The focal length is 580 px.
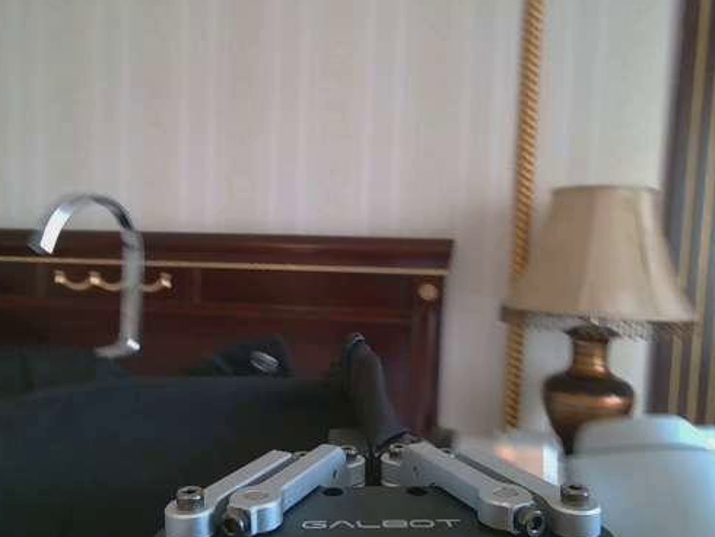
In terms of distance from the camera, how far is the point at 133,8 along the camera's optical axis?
5.594 ft

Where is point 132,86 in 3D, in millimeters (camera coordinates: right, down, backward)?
(-669, -538, -1707)

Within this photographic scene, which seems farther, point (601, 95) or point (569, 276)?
point (601, 95)

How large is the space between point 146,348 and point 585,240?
1.217m

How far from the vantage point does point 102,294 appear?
5.463 feet

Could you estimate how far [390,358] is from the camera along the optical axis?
63.06 inches

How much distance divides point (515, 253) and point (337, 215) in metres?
0.511

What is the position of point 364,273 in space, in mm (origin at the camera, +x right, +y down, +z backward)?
(17, 16, -1603)

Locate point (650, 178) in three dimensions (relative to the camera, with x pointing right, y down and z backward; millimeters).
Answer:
(793, -241, -1607)

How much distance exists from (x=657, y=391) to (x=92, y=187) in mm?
1732

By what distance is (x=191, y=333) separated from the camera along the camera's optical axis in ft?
5.418

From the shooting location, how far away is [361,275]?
5.265 feet

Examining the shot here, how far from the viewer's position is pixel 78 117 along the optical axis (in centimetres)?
171.9

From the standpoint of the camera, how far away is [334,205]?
5.469 feet

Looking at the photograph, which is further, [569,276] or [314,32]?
[314,32]

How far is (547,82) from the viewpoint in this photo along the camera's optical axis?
5.333 feet

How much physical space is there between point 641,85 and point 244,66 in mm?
1097

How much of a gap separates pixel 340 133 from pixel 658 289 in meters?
0.916

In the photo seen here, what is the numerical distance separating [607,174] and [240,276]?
105.6 cm

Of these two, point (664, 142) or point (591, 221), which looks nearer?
point (591, 221)

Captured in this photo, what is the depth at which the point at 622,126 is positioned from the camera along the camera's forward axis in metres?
1.611
